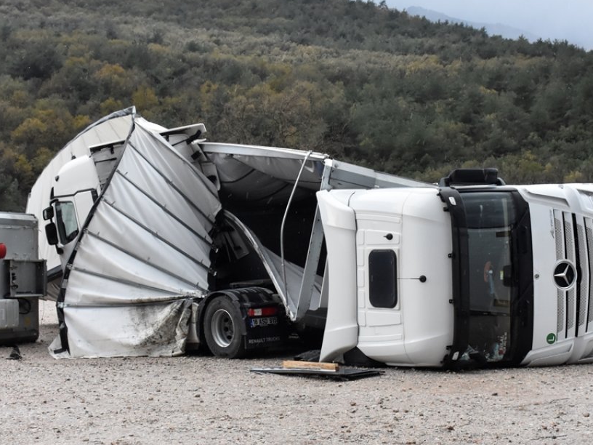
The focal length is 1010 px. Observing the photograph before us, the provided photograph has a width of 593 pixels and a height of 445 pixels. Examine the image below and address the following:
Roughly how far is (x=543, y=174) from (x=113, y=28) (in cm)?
4109

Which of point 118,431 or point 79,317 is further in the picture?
point 79,317

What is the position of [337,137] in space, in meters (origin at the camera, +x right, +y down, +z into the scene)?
(2.04, -4.23, 49.85)

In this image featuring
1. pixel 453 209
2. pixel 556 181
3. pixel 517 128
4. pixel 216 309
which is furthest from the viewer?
pixel 517 128

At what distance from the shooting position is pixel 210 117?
4781 cm

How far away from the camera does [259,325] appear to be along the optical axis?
1223 cm

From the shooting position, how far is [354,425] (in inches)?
297

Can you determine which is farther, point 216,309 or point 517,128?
point 517,128

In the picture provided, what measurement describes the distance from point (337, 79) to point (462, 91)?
10.0 meters

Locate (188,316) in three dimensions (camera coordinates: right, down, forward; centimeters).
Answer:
(-136, 119, 1274)

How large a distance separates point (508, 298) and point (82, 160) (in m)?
8.39

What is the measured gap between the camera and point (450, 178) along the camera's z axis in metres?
11.1

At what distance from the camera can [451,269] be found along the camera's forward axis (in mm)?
10089

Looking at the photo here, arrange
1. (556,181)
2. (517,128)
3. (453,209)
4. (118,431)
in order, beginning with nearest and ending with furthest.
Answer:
1. (118,431)
2. (453,209)
3. (556,181)
4. (517,128)

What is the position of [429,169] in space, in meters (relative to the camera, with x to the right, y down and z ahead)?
(6.26, -2.47, 47.08)

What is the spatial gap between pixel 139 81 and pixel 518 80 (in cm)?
2164

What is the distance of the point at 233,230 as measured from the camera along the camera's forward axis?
46.8ft

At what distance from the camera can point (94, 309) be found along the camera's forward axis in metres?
13.1

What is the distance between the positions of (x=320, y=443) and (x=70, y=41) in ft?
206

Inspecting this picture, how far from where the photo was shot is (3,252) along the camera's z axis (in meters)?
15.0

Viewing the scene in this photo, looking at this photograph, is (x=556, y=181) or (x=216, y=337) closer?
(x=216, y=337)

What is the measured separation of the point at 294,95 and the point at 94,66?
50.9 ft

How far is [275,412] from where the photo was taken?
8.32 metres
